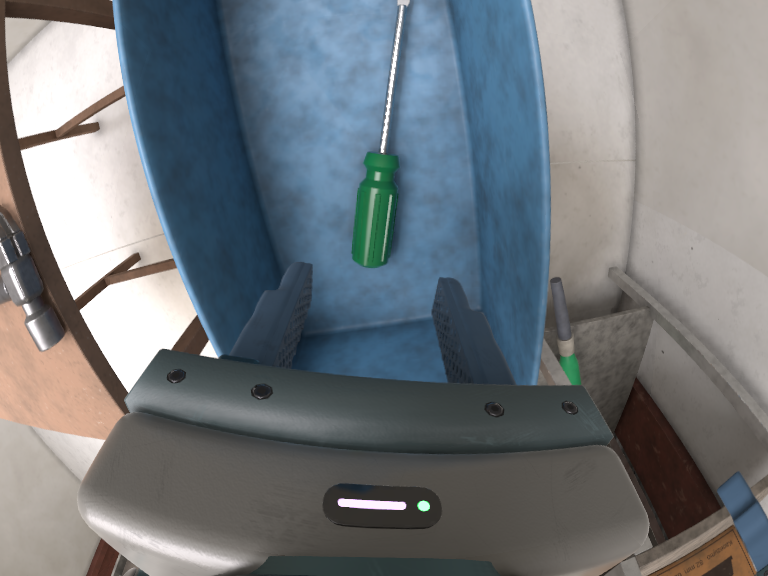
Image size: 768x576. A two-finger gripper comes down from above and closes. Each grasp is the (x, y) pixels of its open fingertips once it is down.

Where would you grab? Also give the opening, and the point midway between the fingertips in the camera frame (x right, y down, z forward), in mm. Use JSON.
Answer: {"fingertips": [[344, 203], [407, 210]], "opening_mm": 59, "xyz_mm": [-7, -75, 318]}

